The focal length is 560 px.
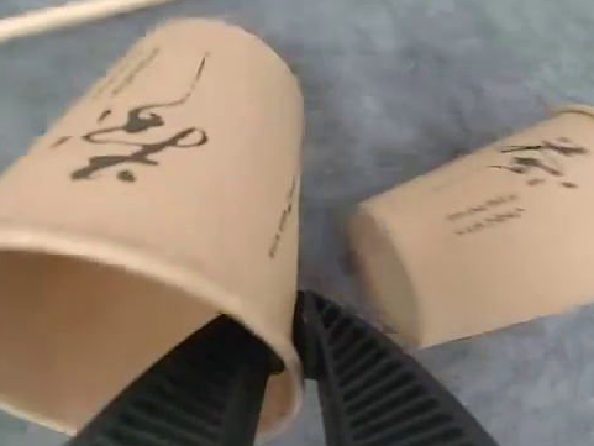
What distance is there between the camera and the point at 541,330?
0.238 metres

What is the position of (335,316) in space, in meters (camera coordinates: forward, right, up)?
(0.123, 0.009, -0.021)

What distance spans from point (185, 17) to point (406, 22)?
0.090 meters

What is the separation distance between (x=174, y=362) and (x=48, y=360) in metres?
0.055

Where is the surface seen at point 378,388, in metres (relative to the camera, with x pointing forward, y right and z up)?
(0.099, 0.014, -0.029)

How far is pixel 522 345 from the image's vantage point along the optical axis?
234mm

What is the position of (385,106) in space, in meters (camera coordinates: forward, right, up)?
(0.224, 0.036, 0.047)

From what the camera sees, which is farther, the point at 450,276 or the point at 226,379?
the point at 450,276

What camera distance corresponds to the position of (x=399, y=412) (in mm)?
93

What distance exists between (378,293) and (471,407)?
7.1cm

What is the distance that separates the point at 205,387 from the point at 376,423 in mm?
31

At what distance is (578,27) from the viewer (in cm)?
25.9

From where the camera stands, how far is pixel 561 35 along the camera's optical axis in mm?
256

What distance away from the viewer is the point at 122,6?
193 mm

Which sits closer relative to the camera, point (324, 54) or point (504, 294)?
point (504, 294)

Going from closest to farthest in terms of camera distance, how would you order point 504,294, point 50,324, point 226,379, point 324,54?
point 226,379
point 50,324
point 504,294
point 324,54

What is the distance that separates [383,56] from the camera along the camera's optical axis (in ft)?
0.737

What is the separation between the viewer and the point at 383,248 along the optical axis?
7.05 inches

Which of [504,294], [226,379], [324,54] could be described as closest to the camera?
[226,379]

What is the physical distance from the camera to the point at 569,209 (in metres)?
0.172

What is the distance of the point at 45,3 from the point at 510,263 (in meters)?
0.172

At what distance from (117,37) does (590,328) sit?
23.0 centimetres
